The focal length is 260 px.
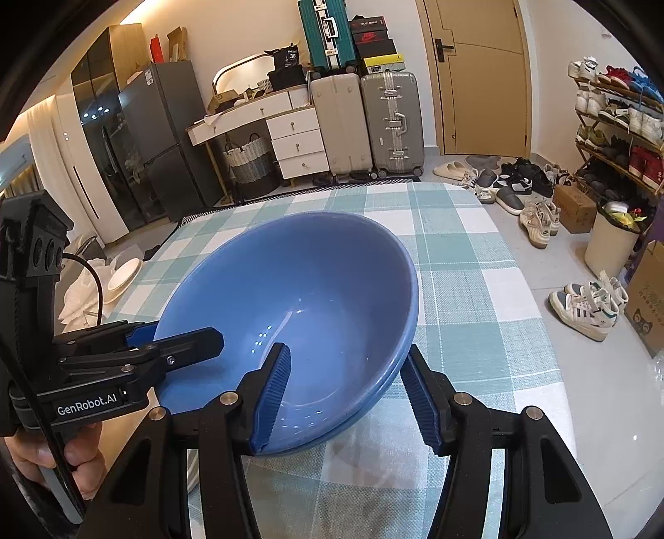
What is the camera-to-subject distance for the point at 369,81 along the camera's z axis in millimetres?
1295

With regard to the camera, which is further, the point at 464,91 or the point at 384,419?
the point at 464,91

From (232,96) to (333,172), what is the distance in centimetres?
113.3

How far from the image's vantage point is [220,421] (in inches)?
2.46

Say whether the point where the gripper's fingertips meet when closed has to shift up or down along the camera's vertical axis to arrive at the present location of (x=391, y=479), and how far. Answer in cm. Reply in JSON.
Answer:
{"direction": "down", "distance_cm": 11.5}

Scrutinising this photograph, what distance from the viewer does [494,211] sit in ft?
4.184

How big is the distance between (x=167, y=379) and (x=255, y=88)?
7.523 feet

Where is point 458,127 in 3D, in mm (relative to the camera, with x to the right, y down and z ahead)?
(1085, -1490, 1874)

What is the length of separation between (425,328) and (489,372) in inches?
3.26

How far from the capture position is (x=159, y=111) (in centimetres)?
131.2

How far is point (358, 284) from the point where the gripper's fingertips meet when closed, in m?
0.062

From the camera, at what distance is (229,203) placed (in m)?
2.063

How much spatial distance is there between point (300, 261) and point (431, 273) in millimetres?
180

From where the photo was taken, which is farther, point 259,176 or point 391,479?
point 259,176

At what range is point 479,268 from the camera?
0.978ft

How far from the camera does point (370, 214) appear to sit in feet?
1.453

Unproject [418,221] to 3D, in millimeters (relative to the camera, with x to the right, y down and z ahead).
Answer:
(124, -107, 400)

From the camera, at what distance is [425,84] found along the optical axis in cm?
162.7

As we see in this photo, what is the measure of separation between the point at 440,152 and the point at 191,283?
2.536m

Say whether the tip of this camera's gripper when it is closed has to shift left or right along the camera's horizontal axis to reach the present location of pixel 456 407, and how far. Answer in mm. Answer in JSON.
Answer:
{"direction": "right", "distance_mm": 36}

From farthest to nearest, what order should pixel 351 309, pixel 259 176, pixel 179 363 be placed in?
1. pixel 259 176
2. pixel 351 309
3. pixel 179 363

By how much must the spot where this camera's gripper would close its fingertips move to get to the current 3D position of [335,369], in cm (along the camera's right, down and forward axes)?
(-0.7, 1.9, 3.3)

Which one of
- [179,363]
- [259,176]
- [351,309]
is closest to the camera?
[179,363]

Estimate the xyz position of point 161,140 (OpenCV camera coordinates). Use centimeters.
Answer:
(-158.6, -126.6, 151.1)

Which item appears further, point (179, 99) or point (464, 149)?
point (464, 149)

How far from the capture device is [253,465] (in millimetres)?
174

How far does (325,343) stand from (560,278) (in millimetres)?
1203
